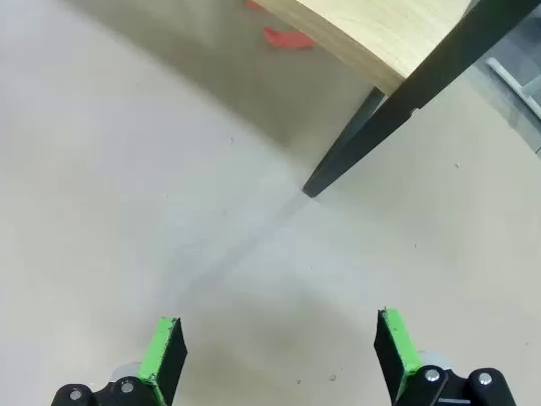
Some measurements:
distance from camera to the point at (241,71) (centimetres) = 28.2
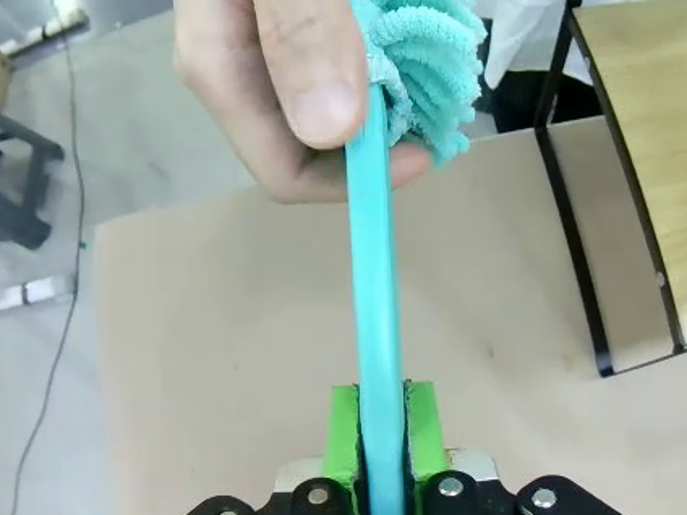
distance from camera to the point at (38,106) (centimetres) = 175.1
